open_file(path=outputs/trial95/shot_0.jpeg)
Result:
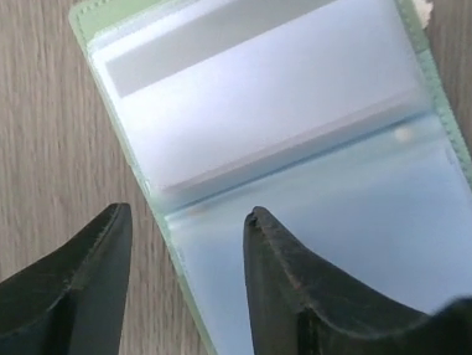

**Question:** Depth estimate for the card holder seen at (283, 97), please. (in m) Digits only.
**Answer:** 0.168

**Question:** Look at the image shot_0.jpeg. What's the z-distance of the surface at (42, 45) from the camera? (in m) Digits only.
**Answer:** 0.187

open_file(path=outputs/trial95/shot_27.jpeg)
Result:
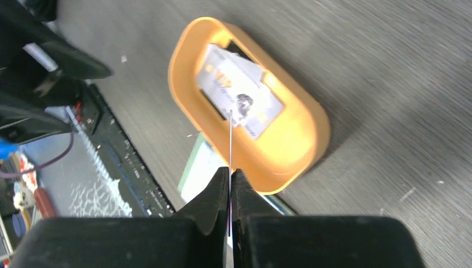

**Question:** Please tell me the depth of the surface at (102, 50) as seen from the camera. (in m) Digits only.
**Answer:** 0.476

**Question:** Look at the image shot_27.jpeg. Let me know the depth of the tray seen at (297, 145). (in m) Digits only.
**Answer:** 0.265

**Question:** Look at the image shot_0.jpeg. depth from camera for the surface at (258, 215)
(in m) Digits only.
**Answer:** 0.136

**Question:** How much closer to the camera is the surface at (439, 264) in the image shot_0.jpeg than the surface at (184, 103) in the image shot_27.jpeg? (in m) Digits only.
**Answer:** 0.132

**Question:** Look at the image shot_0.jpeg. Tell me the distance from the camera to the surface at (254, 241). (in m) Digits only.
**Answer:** 0.122

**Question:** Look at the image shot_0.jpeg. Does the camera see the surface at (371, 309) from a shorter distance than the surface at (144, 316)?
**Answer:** Yes

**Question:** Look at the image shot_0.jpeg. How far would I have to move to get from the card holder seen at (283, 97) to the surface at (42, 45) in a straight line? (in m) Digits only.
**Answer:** 0.089

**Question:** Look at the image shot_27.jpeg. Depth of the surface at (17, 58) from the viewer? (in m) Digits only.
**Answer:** 0.264

